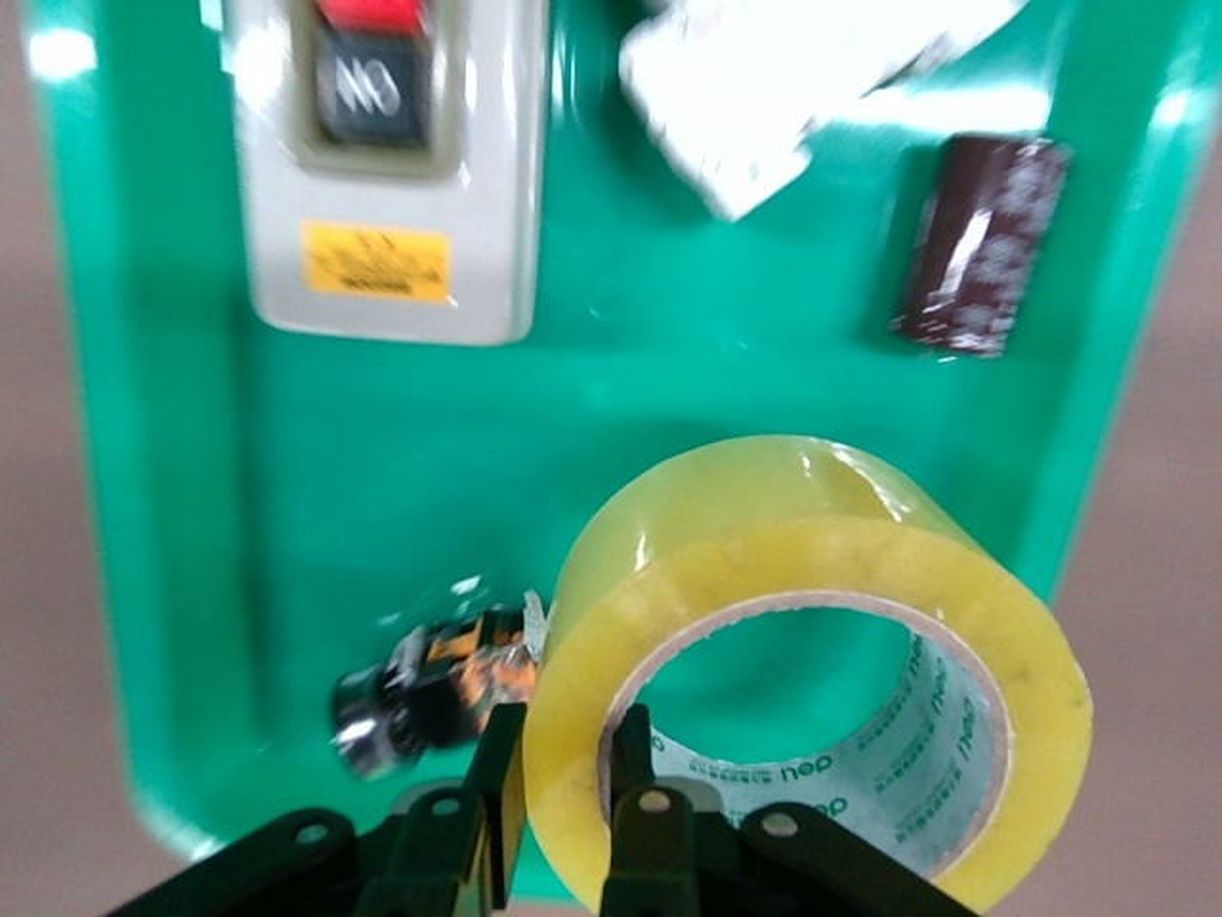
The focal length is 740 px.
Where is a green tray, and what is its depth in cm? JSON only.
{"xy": [308, 495], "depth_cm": 22.8}
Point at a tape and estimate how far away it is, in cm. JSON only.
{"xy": [957, 778], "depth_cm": 15.3}
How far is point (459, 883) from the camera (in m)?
0.093
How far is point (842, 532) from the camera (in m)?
0.120
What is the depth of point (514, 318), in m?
0.166
